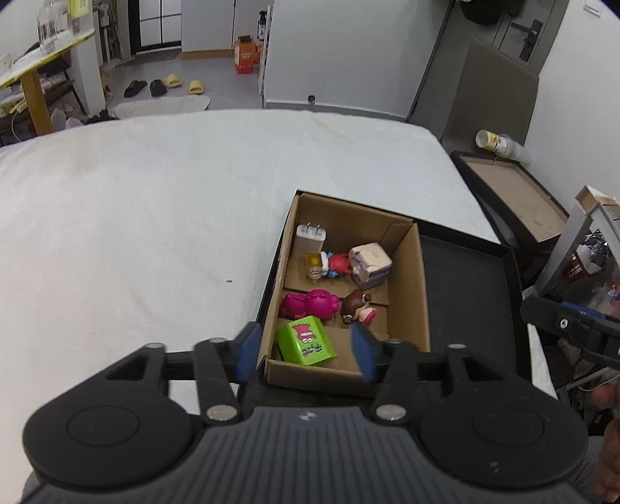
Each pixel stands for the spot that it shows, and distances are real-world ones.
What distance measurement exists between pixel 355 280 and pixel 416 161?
40.4 cm

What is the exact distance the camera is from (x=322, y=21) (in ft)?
3.76

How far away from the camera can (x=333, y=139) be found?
24.26 inches

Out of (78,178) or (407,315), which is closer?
(407,315)

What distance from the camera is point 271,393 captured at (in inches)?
11.71

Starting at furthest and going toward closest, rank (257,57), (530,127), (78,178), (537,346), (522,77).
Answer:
(257,57), (530,127), (522,77), (78,178), (537,346)

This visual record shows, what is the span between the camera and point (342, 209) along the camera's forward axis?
1.133ft

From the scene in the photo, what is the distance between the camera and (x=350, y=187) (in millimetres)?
521

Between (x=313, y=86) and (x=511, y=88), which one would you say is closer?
(x=511, y=88)

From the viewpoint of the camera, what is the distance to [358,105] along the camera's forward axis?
160.3 centimetres

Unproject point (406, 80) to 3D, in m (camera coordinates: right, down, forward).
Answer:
(0.610, -1.091, 1.440)

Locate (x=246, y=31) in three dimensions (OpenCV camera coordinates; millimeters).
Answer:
(-533, -2018, 1929)

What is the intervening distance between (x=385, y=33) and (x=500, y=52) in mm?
854

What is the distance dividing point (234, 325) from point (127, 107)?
1848 millimetres

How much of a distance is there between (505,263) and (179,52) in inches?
125.59

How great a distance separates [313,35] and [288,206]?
53.30 inches

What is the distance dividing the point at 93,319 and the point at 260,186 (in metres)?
0.34

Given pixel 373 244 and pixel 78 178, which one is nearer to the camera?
pixel 373 244

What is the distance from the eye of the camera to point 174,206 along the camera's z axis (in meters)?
0.43

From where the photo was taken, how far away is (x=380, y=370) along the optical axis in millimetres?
93

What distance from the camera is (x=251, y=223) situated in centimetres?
43.5

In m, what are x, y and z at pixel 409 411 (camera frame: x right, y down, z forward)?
(0.025, 0.036, 0.059)

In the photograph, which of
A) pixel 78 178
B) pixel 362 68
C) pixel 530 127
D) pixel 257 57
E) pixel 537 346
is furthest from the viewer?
pixel 257 57
